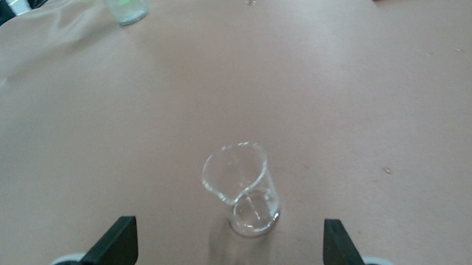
**Question:** The cup at <236, 174> width?
**Answer:** 0.048 m

